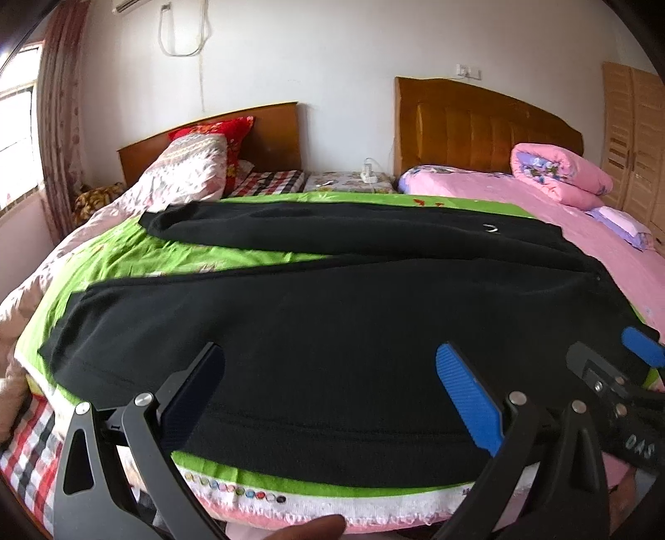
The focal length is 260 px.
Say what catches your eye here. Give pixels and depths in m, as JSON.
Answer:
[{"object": "green sheet", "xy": [124, 263], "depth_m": 0.342}]

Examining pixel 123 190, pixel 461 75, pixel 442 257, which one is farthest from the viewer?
pixel 123 190

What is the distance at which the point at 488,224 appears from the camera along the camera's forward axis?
1.343ft

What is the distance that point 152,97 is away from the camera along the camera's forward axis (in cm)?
120.4

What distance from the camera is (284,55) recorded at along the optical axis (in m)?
1.16

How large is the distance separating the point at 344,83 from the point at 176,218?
1419mm

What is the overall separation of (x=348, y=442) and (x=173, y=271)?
0.33m

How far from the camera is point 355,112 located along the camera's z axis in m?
1.41

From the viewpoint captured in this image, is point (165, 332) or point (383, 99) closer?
point (165, 332)

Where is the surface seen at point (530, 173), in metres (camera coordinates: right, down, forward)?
(1.232, -0.615, 1.131)

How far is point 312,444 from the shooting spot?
0.14 meters

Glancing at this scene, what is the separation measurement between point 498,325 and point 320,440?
0.642 feet

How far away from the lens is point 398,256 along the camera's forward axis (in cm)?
31.7

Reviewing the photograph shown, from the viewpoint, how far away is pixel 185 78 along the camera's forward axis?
1.18 m

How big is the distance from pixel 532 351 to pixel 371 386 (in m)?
0.16

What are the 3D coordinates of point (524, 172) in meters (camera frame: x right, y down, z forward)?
(1.233, -0.647, 1.194)

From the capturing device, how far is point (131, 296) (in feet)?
0.90

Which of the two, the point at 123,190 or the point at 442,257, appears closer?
the point at 442,257
